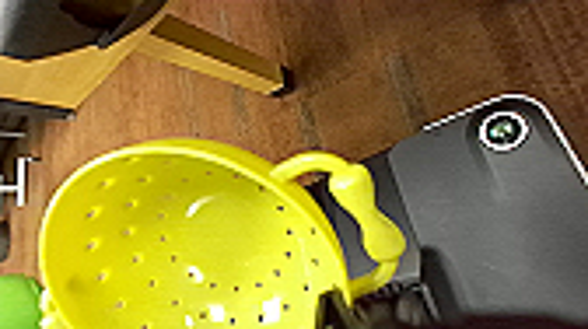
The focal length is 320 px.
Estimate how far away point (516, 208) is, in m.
0.426
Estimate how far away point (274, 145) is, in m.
1.106
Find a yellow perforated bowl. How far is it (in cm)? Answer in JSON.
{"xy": [176, 246], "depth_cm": 17.0}
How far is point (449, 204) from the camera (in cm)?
47.5
